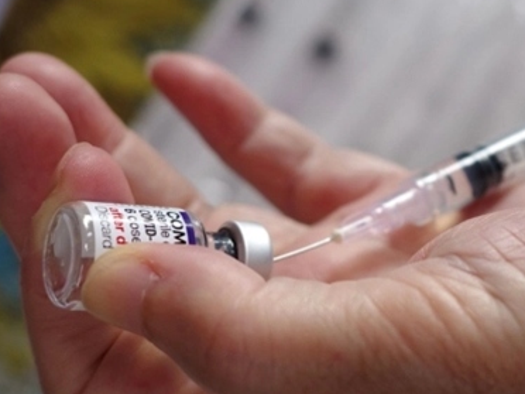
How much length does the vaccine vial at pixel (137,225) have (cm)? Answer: 3.5cm
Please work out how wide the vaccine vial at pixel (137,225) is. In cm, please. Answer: 1.8cm
